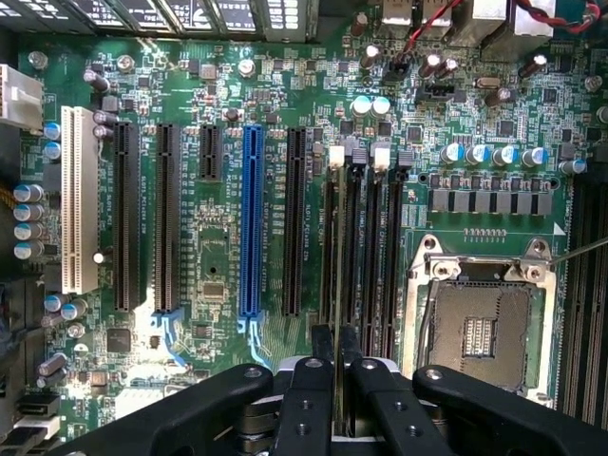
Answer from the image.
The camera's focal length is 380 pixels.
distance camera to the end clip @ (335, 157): 0.162 m
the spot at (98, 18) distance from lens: 0.176 m
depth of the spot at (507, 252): 0.186 m
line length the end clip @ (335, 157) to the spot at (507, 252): 0.101 m
